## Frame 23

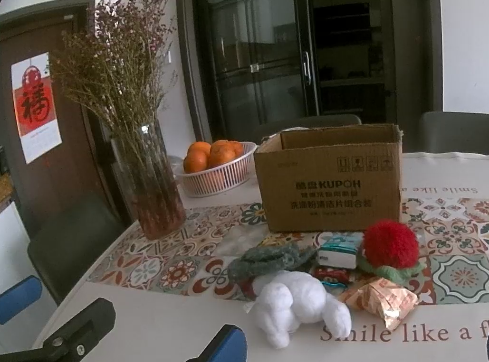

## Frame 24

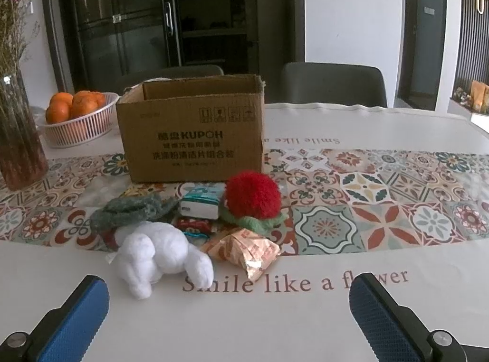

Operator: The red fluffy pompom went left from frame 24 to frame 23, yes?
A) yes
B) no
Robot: B
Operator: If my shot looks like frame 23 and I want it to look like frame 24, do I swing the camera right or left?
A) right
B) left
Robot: A
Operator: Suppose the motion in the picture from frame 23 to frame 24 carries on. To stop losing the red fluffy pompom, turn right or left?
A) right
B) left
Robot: B
